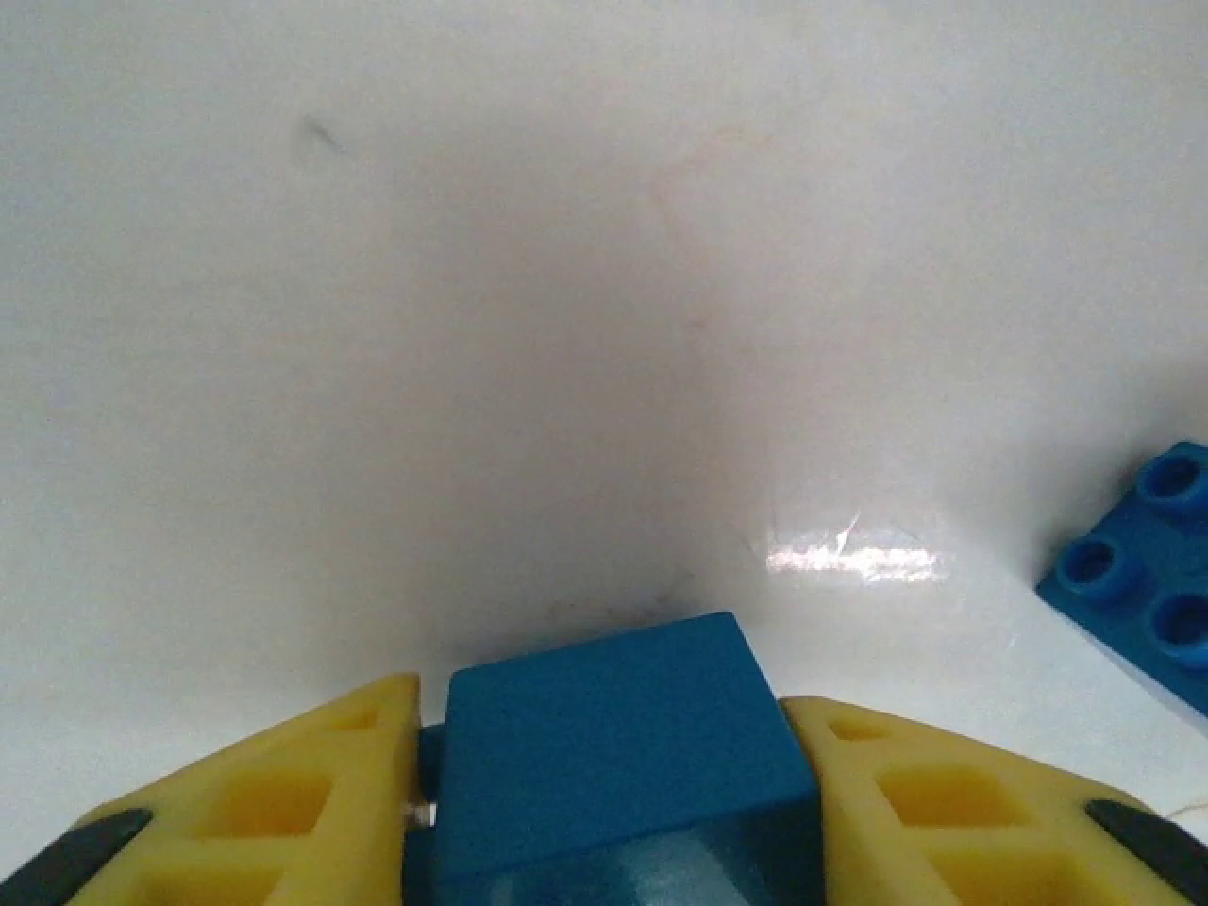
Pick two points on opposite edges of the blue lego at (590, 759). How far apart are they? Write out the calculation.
True size ≈ 3.6 cm
Edge pixels: (438, 759), (806, 759)
Apparent size = 806 - 438 = 368 px
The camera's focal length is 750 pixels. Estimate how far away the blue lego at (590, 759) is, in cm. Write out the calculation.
Depth = focal length * true size / apparent size = 750 * 3.6 / 368 = 7.3 cm
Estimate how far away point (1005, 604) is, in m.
0.11
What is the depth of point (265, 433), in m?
0.09
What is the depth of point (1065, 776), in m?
0.07
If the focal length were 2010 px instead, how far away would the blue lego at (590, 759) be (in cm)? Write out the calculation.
Depth = focal length * true size / apparent size = 2010 * 3.6 / 368 = 19.7 cm
